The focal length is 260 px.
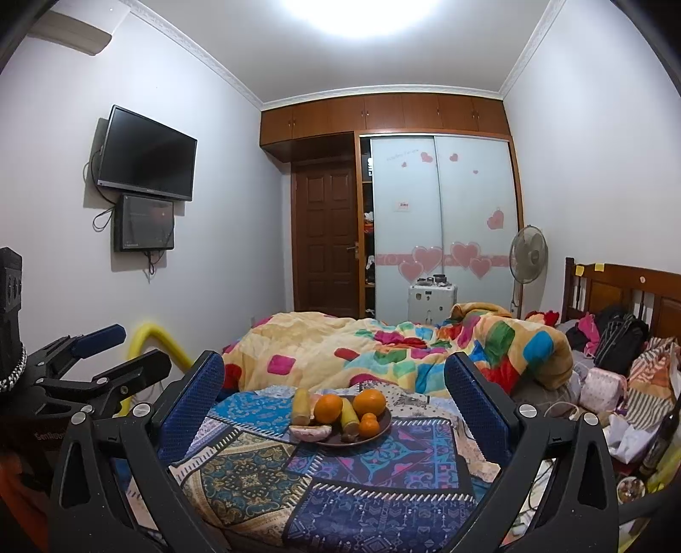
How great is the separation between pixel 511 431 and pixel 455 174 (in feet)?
8.007

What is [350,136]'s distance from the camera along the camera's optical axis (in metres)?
2.281

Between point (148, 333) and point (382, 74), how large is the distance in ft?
8.840

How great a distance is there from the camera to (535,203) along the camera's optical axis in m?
1.614

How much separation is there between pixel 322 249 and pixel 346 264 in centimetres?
33.0

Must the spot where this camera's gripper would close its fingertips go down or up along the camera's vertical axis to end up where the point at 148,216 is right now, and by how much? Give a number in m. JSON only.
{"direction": "up", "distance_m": 0.389}

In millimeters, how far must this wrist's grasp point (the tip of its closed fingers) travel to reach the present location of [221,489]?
340

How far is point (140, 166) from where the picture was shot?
100.5 cm

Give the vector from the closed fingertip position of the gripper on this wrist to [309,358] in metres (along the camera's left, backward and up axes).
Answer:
(0.082, -0.747, -0.224)

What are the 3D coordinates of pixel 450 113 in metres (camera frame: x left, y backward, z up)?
(-1.108, -1.933, 1.597)

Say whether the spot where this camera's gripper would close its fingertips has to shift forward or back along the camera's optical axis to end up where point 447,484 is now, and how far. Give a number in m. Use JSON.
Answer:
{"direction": "forward", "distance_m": 0.145}

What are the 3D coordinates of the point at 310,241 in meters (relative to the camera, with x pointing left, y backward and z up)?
(0.265, -3.048, 0.473)

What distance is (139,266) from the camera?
1.160m

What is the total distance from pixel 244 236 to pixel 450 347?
6.289 ft

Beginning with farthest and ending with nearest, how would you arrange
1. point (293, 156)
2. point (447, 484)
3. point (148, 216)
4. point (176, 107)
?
point (293, 156) → point (176, 107) → point (148, 216) → point (447, 484)

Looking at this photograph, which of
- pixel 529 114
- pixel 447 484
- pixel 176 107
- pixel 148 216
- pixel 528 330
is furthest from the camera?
pixel 529 114

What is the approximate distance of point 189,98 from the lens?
1.327m

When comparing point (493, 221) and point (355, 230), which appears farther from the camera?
point (355, 230)

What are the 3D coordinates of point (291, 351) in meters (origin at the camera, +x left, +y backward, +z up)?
(0.149, -0.927, -0.249)

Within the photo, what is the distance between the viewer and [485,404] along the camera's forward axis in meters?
0.076

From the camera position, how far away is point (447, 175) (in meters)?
2.051

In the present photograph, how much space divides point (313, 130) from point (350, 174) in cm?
74.5

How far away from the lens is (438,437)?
392 mm

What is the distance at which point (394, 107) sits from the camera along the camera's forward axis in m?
2.053

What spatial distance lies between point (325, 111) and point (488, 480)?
9.190 ft

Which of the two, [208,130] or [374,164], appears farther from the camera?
[374,164]

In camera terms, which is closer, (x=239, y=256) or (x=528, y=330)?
(x=528, y=330)
